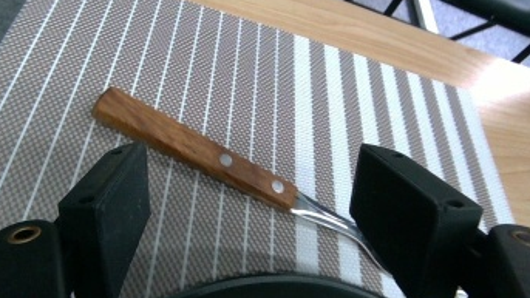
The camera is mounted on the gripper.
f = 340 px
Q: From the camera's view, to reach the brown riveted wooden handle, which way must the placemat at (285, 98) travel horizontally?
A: left
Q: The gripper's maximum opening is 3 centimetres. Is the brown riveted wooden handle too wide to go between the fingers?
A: no
